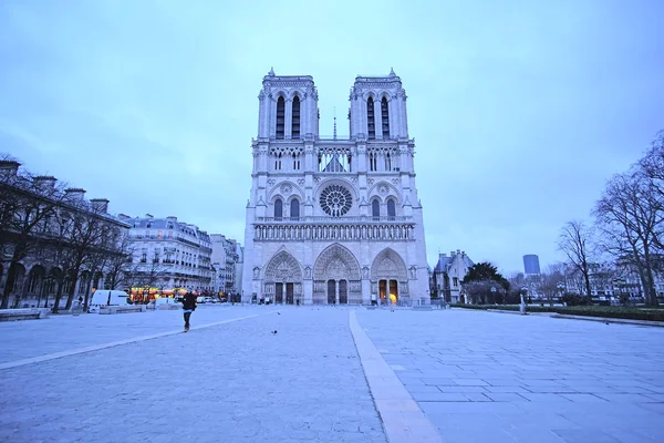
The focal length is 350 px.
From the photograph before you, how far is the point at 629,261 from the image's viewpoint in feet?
87.2

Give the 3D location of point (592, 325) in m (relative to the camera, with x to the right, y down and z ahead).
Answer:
(10.49, 4.17, 14.04)

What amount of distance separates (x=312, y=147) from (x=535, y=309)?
113 feet

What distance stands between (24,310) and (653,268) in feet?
127

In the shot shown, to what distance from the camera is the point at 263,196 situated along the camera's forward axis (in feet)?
155

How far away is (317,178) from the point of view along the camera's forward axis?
4916 centimetres

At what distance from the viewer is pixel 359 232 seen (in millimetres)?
45812

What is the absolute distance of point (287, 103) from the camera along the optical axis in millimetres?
51594

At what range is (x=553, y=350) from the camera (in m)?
7.29

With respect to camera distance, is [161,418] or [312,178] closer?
[161,418]

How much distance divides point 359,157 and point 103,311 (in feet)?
117

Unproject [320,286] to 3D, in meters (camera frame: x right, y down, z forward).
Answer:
(-1.51, 8.43, 45.41)

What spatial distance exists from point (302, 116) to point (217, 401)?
50230mm

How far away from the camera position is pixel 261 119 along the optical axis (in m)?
50.2

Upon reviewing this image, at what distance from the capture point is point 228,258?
3034 inches

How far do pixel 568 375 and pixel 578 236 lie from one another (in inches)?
1244

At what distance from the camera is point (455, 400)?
3.90m

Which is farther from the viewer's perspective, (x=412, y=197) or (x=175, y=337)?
(x=412, y=197)

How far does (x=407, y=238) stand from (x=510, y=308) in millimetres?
20126

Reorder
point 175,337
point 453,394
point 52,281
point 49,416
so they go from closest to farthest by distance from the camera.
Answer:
point 49,416 → point 453,394 → point 175,337 → point 52,281

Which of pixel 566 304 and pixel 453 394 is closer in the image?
pixel 453 394

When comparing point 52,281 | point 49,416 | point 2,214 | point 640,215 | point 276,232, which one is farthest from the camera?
point 276,232

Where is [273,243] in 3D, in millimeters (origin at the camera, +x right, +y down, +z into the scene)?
(-7606, 2825, 45656)
